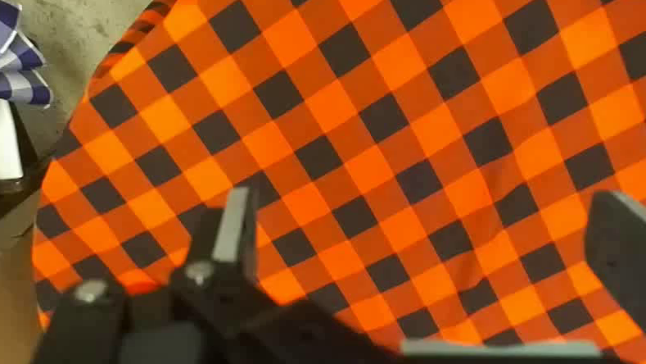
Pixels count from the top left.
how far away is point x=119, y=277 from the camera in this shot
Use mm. 741 mm
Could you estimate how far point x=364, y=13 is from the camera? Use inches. 22.0 in
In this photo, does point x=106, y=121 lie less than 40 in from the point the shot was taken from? yes
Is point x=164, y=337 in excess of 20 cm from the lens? no
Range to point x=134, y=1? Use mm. 1397 mm
